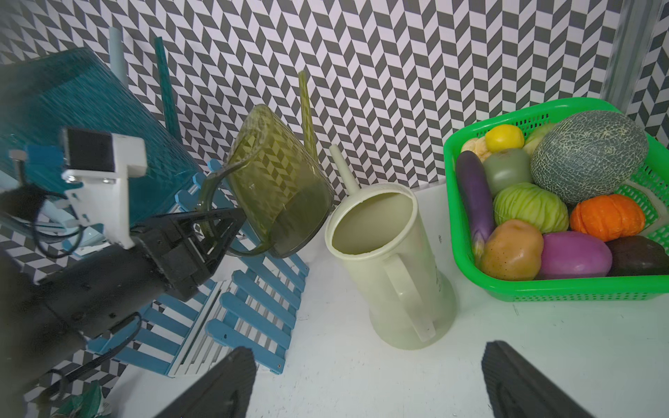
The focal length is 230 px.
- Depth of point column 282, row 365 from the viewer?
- 40.1 centimeters, roughly.
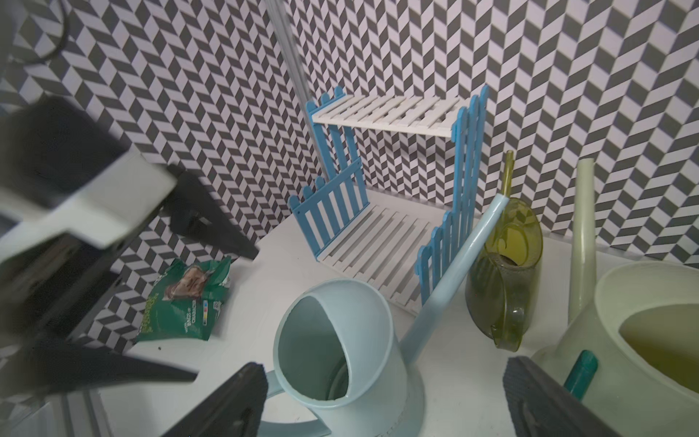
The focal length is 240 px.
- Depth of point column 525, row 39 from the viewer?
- 37.1 centimeters, roughly.
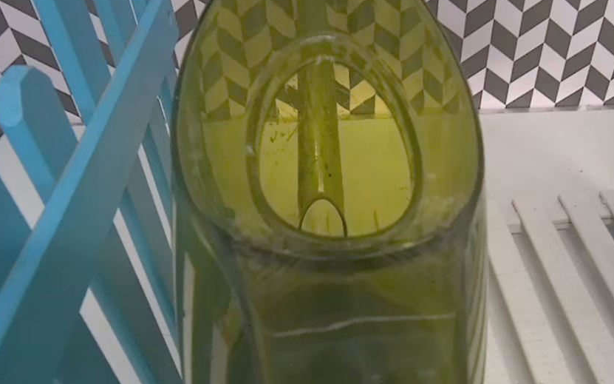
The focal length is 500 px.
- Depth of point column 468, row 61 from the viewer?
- 43.6 centimeters, roughly.
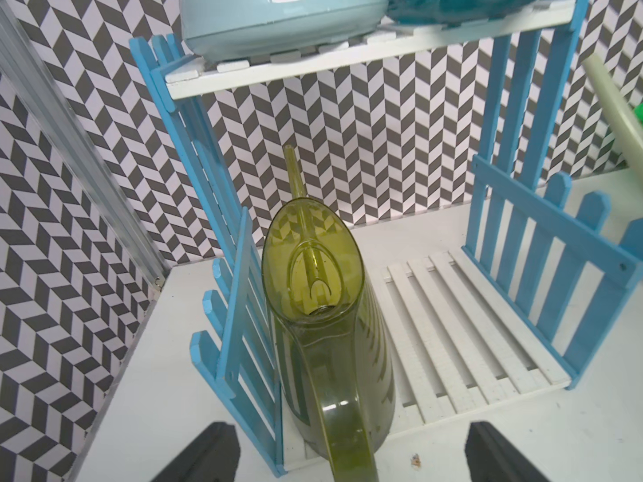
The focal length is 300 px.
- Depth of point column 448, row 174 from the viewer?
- 55.2 centimeters, roughly.
